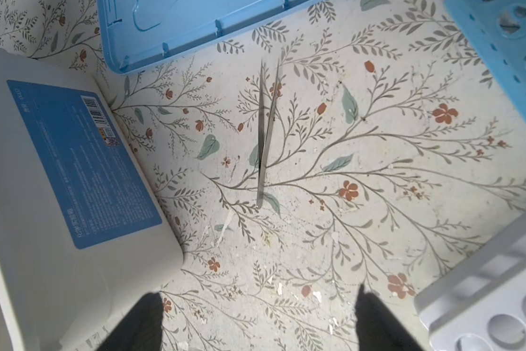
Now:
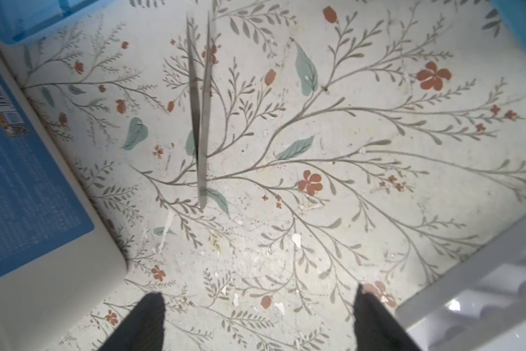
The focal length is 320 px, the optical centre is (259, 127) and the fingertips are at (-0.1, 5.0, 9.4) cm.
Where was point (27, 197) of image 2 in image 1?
[119, 190]
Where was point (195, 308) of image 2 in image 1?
[243, 296]
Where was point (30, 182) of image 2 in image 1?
[120, 180]
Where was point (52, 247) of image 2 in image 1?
[133, 230]
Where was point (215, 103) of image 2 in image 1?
[276, 126]
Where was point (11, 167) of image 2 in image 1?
[109, 167]
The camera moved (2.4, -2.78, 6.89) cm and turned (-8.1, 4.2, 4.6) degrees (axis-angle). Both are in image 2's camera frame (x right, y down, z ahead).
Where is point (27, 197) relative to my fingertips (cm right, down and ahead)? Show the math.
In image 1: (119, 190)
Lens distortion: small
Without the rotation = (119, 190) rotated by (8.1, -4.2, -4.6) degrees = (97, 157)
Parallax in x = 97 − 27 = 70 px
Pixels from centre = 97 − 259 = -162 px
Depth = (focal length × move right − pixels from centre × move ahead) ÷ parallax = (320 × 2.4 − (-162) × 6.89) ÷ 70 = (768 − (-1116.18)) ÷ 70 = 1884.18 ÷ 70 = 26.9 cm
Right of the camera ≈ -19.4 cm
Down from the camera ≈ 5.5 cm
From the fingertips = (right, down, depth) − fingertips = (-19.4, 5.5, 26.9) − (-0.1, 5.0, 9.4) = (-19.3, 0.5, 17.5) cm
Between the fingers? no
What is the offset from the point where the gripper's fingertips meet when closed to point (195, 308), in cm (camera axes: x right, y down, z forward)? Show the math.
In image 1: (243, 296)
Lens distortion: small
Without the rotation = (243, 296) rotated by (8.1, -4.2, -4.6) degrees = (232, 244)
Parallax in y = 244 − 308 = -64 px
Pixels from centre = 244 − 127 = 117 px
Depth = (focal length × move down − pixels from centre × move ahead) ÷ parallax = (320 × (-2.78) − 117 × 6.89) ÷ (-64) = (-889.6 − 806.13) ÷ (-64) = -1695.73 ÷ (-64) = 26.5 cm
Right of the camera ≈ -5.3 cm
Down from the camera ≈ 14.0 cm
From the fingertips = (right, down, depth) − fingertips = (-5.3, 14.0, 26.5) − (-0.1, 5.0, 9.4) = (-5.2, 9.0, 17.1) cm
Between the fingers? no
